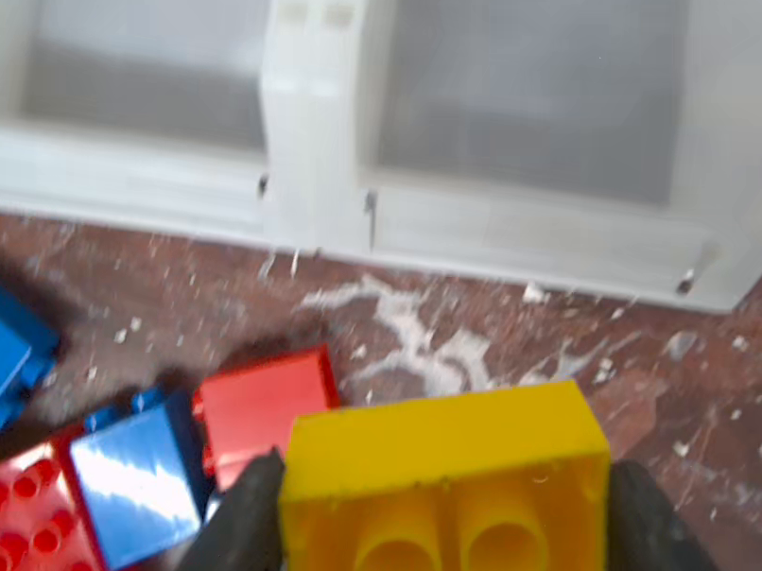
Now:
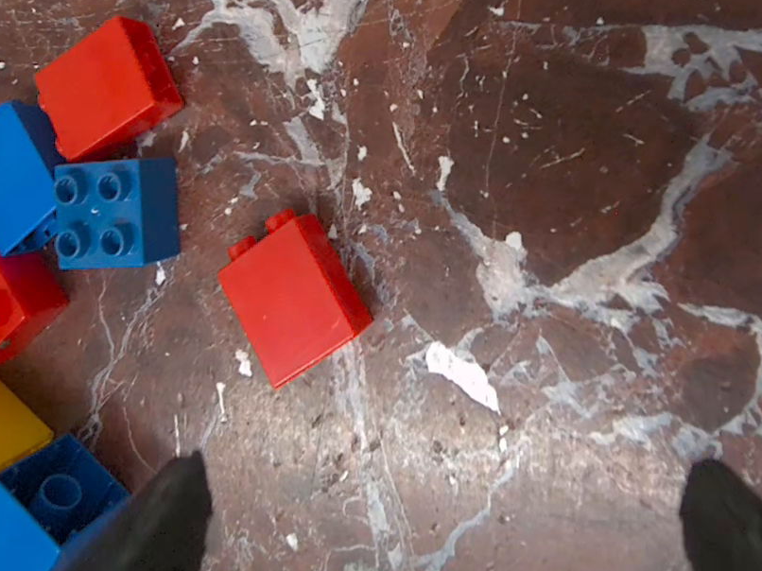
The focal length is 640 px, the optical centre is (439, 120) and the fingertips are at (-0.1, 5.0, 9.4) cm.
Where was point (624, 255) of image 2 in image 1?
out of view
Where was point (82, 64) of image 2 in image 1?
[264, 392]
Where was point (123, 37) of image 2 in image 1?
[318, 378]
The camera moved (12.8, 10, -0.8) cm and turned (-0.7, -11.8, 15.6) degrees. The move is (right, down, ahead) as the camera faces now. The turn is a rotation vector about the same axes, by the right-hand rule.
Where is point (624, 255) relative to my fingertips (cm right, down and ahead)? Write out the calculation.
Match in image 1: out of view, so can't triangulate
Depth by eye ≈ 18.7 cm
Right of the camera ≈ 5.4 cm
Down from the camera ≈ 3.7 cm
Offset = (right, down, depth) − fingertips = (5.4, 3.7, 18.7) − (-0.1, 5.0, 9.4) = (5.5, -1.3, 9.3) cm
Between the fingers? no
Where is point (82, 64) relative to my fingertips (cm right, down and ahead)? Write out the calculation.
Match in image 1: (264, 392)
Lens distortion: small
Corrected for the turn = (264, 392) rotated by (0.7, 11.8, -15.6) degrees = (474, 395)
Parallax in x = 474 − 82 = 392 px
Pixels from centre = 474 − 439 = 35 px
Depth = (focal length × move right − pixels from centre × move ahead) ÷ parallax = (640 × 12.8 − 35 × (-0.8)) ÷ 392 = (8192 − (-28)) ÷ 392 = 8220 ÷ 392 = 21.0 cm
Right of the camera = (x − centre x) × depth ÷ focal length = (82 − 439) × 21.0 ÷ 640 = -11.7 cm
Down from the camera = (y − centre y) × depth ÷ focal length = (64 − 120) × 21.0 ÷ 640 = -1.8 cm
Offset = (right, down, depth) − fingertips = (-11.7, -1.8, 21.0) − (-0.1, 5.0, 9.4) = (-11.6, -6.8, 11.6) cm
Between the fingers? no
